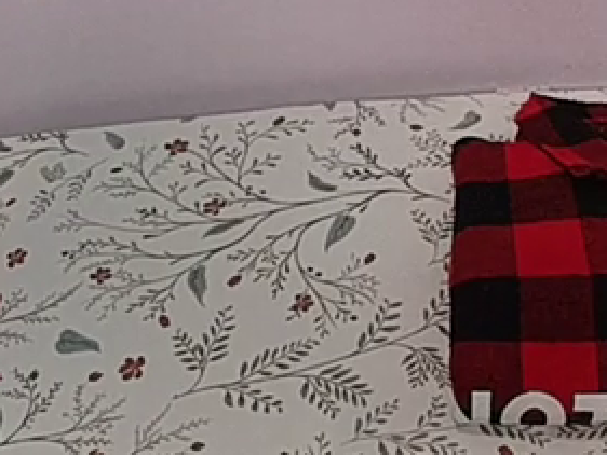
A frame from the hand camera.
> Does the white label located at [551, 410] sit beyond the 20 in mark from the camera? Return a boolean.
false
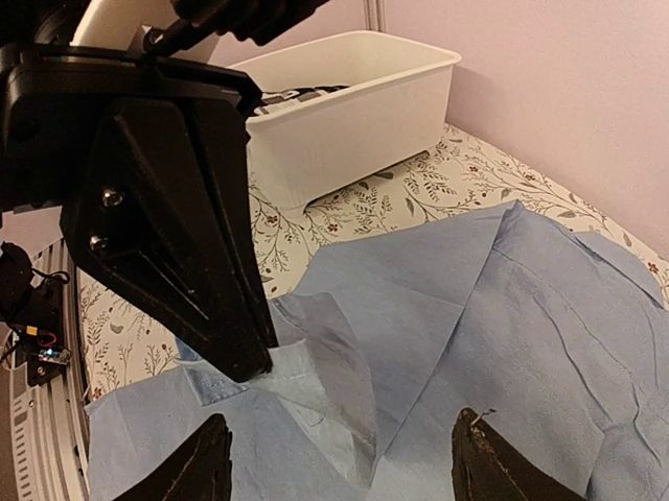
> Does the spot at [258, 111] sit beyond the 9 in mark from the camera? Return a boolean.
true
